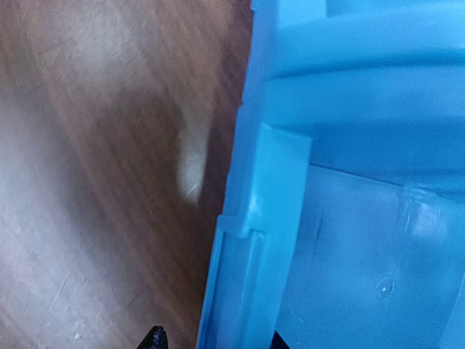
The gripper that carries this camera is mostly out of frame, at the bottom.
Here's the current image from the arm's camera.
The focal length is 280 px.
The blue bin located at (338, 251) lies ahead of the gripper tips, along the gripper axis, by 4cm.
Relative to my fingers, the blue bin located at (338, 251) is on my right.
